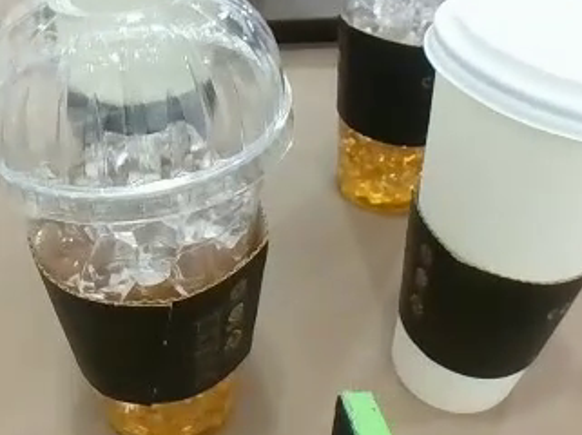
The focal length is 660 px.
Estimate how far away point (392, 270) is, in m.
0.333
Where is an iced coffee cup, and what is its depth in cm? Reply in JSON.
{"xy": [131, 102], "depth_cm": 14.6}
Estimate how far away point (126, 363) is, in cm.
20.0
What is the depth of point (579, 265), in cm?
20.0
